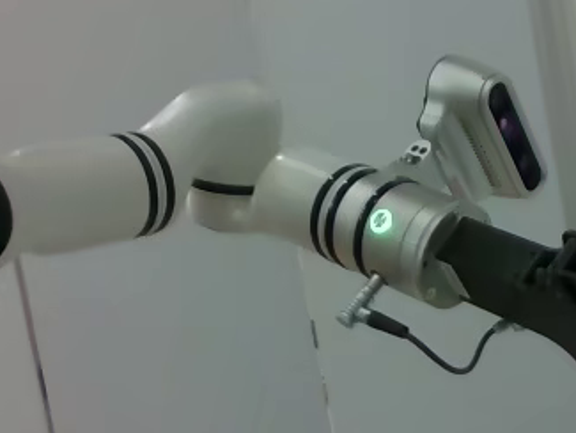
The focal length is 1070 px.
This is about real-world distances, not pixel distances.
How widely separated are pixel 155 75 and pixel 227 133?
2.850 feet

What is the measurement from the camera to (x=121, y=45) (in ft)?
5.141

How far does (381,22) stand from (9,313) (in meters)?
0.655

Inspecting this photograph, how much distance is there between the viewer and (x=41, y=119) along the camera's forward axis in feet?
5.150

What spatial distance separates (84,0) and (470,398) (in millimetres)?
773

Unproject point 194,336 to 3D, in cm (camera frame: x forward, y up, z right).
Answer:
(154.6, -17.1, -13.4)

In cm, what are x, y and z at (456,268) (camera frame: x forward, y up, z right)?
(66.0, -3.2, 10.4)

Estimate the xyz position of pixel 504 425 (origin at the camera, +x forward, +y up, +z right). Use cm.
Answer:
(145.5, -28.9, 29.9)

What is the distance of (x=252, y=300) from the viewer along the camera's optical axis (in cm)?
153.8

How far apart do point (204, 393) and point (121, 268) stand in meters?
0.212

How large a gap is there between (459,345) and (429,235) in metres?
0.848

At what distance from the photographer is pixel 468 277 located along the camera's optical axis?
0.654m

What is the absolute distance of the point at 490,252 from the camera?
644 millimetres

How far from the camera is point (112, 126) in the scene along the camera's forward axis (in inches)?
61.65

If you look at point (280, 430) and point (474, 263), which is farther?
point (280, 430)

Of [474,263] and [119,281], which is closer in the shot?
[474,263]

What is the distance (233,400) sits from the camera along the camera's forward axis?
153.7cm

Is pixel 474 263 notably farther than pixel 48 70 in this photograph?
No

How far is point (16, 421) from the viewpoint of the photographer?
1534mm

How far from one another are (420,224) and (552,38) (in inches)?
34.21

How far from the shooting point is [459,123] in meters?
0.738
